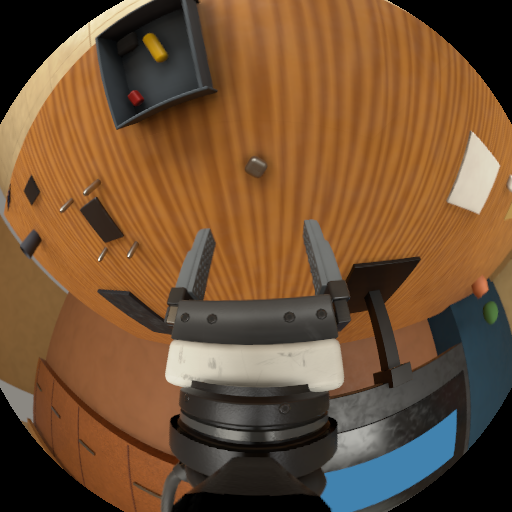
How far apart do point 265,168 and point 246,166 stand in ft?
0.09

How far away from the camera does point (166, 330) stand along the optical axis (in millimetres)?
924

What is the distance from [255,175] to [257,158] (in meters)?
0.03

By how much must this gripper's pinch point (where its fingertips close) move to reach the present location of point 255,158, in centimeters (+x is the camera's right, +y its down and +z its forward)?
(-0.2, -12.2, 9.3)

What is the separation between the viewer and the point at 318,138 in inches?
8.13

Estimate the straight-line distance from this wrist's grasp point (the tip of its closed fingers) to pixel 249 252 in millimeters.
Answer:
271

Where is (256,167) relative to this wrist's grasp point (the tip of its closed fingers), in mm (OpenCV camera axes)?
(0, -110, 100)

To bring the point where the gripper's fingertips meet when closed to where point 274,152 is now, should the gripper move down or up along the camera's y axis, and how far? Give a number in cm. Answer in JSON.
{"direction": "up", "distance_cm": 13.9}

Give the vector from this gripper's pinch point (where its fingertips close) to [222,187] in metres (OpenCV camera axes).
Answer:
(-0.058, -0.099, 0.148)

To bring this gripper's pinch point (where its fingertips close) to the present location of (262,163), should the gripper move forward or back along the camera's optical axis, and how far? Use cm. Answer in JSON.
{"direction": "forward", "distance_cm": 9.8}

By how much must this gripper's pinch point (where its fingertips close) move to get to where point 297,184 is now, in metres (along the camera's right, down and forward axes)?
(0.069, -0.102, 0.141)

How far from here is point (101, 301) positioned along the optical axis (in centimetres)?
75.4

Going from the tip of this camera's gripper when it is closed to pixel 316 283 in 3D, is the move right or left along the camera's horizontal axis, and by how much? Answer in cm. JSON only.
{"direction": "right", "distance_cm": 3.3}

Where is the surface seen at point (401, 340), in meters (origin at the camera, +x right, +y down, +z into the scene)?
(1.588, 0.922, 1.257)

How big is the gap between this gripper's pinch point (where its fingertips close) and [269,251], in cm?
26.9

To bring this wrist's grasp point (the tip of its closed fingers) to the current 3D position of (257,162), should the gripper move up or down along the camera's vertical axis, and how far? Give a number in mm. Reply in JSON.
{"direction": "up", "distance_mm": 116}

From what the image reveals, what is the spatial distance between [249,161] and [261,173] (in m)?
0.03

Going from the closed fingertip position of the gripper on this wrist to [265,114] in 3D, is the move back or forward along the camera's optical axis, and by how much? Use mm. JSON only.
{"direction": "forward", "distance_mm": 56}

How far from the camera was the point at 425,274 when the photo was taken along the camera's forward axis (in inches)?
18.92

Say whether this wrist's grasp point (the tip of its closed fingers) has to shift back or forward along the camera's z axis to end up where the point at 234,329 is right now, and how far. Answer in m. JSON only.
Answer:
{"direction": "back", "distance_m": 0.066}
